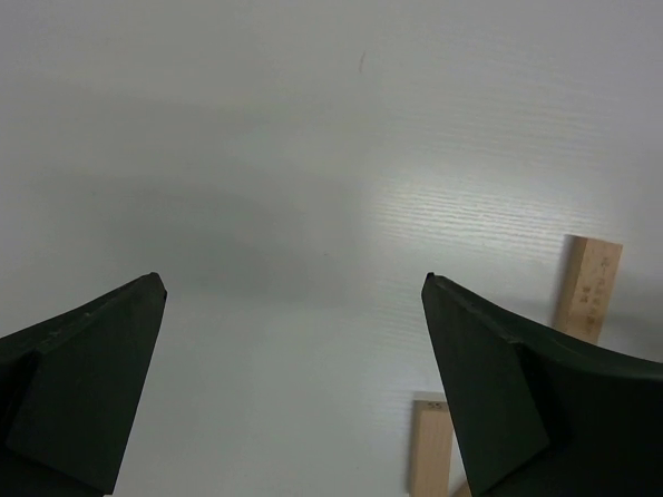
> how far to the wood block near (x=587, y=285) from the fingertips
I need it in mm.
242mm
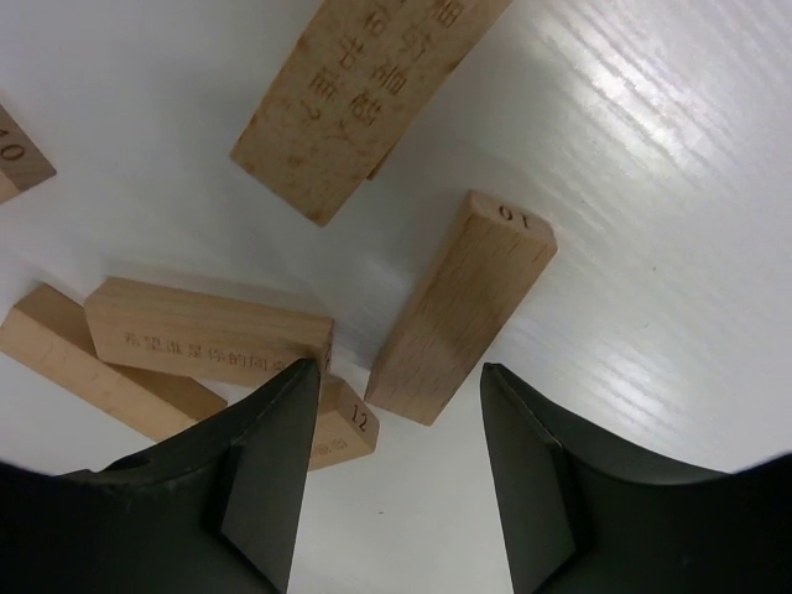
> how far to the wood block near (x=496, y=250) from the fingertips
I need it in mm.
52mm
